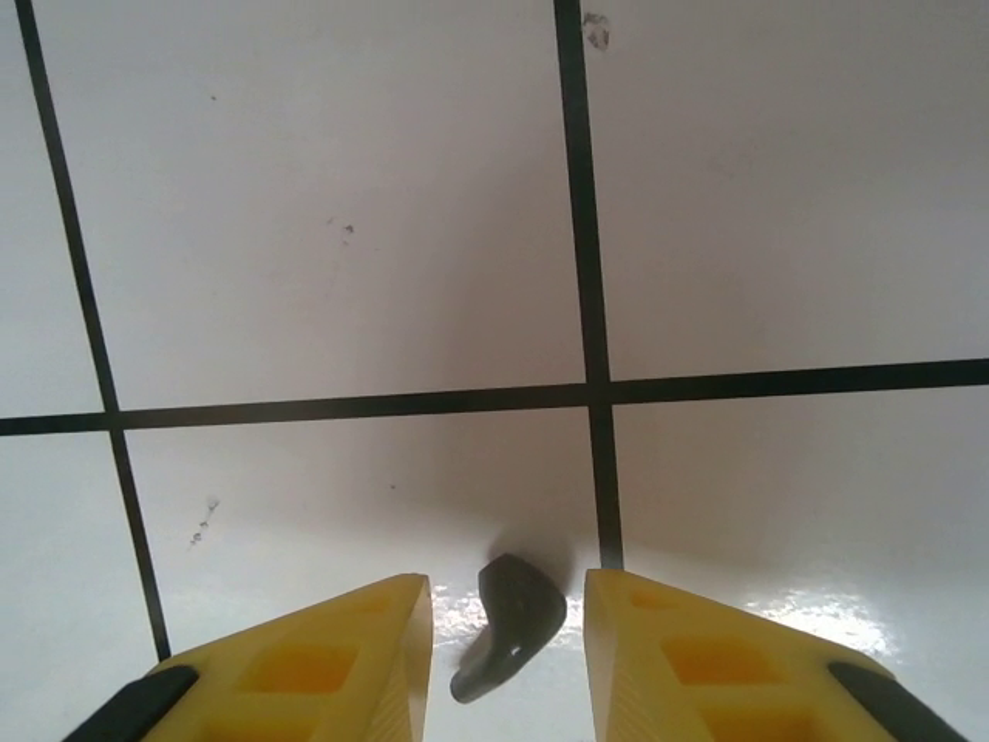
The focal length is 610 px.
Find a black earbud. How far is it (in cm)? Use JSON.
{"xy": [510, 620], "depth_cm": 10.7}
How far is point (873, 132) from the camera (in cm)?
8.6
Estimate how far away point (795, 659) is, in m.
0.06
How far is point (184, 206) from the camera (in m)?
0.11
